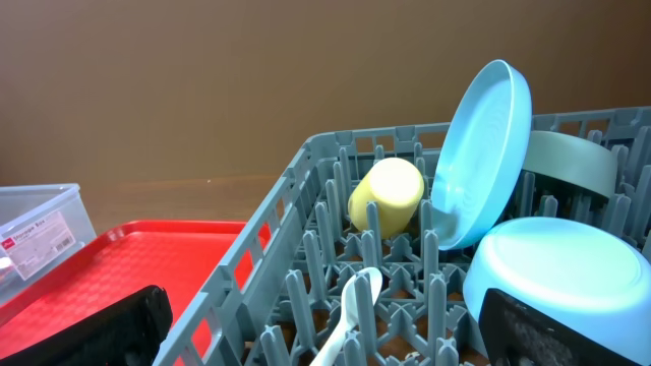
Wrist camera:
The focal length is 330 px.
1. Please tell me whether the surface at (535, 35) or the surface at (350, 328) is farther from the camera.
The surface at (535, 35), it's more distant.
2. So how far away from us is the surface at (93, 175) in this picture? A rough figure will do.
Somewhere near 0.76 metres.
3. Under 1.1 metres from the camera, the surface at (231, 28)? Write 1 for yes and 0 for no.
1
4. From the camera, how far is the surface at (576, 192)? A rough figure will do.
0.34 metres.
